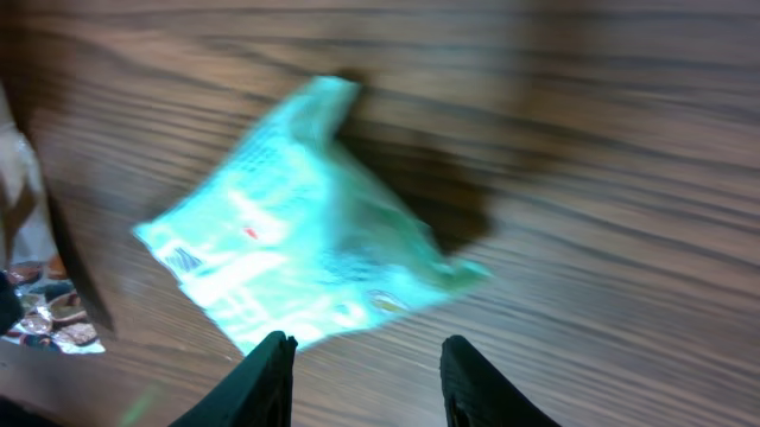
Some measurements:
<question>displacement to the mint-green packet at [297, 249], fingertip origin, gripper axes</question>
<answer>left by 0.023 metres, up by 0.014 metres, forward by 0.026 metres</answer>
